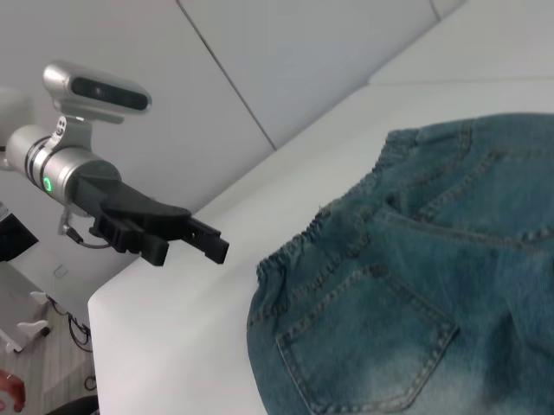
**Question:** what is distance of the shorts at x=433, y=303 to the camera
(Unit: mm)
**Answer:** 386 millimetres

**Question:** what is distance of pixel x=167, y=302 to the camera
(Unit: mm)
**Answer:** 664 millimetres

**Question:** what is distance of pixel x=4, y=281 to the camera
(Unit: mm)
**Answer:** 3246 millimetres

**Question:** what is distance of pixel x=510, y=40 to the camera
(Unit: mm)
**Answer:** 731 millimetres

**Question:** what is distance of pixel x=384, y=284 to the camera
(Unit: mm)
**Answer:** 437 millimetres

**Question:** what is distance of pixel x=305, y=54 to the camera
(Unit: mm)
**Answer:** 898 millimetres

